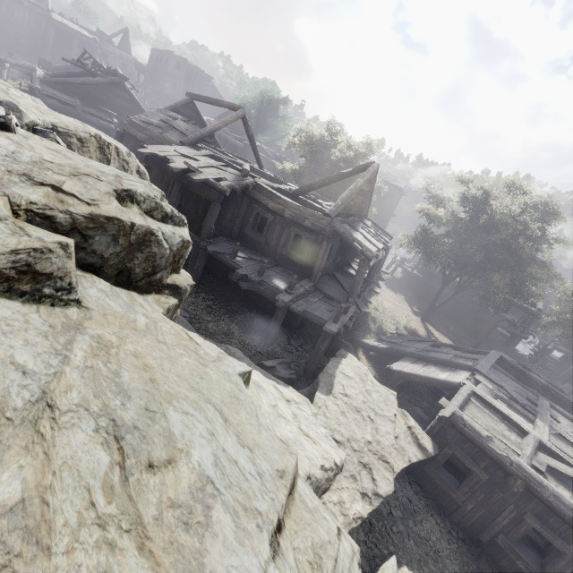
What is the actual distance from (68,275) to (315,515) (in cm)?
314

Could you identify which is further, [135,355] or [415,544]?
[415,544]

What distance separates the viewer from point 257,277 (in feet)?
39.5

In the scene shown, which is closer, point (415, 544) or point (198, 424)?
point (198, 424)

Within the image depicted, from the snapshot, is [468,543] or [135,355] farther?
[468,543]

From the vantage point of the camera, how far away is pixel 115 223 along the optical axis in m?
3.65

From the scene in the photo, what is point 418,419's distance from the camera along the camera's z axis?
42.9 feet

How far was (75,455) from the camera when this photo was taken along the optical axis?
4.14 feet

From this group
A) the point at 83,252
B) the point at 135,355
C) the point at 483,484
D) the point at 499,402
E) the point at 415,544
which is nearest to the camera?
the point at 135,355

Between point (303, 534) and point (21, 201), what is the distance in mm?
3979

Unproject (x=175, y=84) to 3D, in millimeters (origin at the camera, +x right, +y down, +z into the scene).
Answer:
(-18274, -33098, 46969)

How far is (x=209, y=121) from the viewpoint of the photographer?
37.5 metres

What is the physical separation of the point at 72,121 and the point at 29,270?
6.99m

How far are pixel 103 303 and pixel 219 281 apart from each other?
12493 millimetres

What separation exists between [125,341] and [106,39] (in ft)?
187

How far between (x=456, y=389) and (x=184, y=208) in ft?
51.3

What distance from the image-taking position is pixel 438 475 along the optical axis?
948 cm

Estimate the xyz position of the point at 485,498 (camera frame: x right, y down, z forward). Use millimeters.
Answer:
(6019, 6398, 8656)

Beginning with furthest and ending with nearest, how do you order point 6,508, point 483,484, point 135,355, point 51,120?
1. point 483,484
2. point 51,120
3. point 135,355
4. point 6,508

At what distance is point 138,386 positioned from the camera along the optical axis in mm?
2012

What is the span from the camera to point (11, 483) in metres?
1.04

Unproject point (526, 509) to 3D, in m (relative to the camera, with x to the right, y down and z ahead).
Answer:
(6.74, 6.26, 8.03)

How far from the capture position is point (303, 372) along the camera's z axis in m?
12.2
